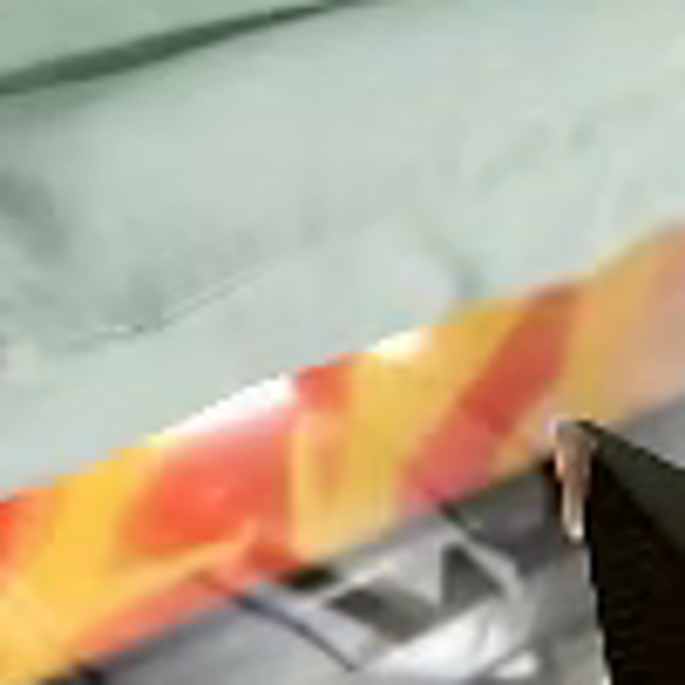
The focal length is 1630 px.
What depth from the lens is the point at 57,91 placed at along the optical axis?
0.280 metres

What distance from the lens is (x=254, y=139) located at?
12.26 inches

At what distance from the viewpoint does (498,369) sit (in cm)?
52.1

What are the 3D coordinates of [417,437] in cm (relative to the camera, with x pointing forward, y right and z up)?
(50.3, 2.3, -2.9)

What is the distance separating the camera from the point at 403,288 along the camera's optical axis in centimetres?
39.6

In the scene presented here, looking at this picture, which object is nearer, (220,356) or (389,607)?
(220,356)

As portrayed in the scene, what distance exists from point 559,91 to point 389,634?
230 millimetres

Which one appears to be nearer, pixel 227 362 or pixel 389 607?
pixel 227 362

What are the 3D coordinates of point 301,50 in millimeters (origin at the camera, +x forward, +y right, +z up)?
(318, -8, 57)

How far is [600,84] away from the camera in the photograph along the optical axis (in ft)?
1.292

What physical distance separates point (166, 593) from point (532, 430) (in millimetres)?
177

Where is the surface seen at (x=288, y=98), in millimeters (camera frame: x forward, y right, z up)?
(316, -11, 48)

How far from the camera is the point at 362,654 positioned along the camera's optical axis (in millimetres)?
537

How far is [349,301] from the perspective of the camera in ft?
1.257

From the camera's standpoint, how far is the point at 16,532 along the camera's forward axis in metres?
0.374

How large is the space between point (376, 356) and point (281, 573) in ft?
0.246

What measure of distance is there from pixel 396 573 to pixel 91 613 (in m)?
0.152

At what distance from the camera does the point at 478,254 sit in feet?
1.339

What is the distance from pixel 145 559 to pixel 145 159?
0.160 meters

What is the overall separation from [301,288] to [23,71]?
0.340ft
